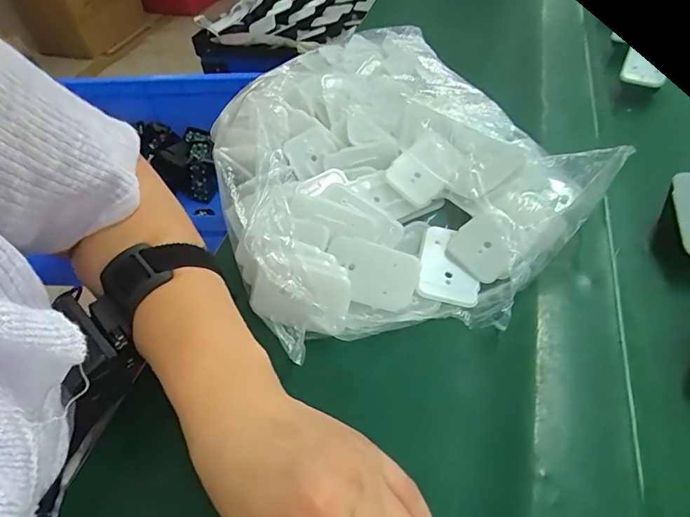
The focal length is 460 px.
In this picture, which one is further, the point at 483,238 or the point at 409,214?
the point at 409,214

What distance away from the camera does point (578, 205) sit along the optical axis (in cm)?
30.8

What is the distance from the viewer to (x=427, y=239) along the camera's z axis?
345mm

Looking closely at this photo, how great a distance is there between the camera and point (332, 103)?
39.3 centimetres

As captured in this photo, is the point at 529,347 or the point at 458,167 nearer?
the point at 529,347

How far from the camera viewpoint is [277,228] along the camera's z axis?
31.1 cm

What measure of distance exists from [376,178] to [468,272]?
4.19 inches

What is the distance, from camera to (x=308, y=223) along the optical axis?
0.34 meters

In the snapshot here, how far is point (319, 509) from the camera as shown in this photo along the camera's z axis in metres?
0.18

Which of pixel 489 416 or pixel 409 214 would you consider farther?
pixel 409 214

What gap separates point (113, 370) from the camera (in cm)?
25.1

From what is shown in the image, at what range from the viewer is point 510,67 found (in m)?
0.61

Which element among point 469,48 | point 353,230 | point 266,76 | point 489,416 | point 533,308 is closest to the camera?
point 489,416

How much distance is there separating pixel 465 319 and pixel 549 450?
89mm

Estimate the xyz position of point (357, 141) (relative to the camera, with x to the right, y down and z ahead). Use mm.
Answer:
(10, -97, 384)

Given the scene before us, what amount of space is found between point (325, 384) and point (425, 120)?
22.2 centimetres

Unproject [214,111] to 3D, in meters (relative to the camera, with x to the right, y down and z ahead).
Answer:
(-0.229, -0.259, 0.811)

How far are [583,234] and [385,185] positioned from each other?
0.494 feet

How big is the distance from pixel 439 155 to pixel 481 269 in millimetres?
104

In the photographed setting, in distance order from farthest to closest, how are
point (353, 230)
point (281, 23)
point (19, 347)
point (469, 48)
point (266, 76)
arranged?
point (281, 23), point (469, 48), point (266, 76), point (353, 230), point (19, 347)

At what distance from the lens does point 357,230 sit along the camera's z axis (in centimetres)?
33.1

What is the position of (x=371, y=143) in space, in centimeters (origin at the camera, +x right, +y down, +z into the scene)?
(2.2, -9.5, 38.1)

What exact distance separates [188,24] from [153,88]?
4.400 feet
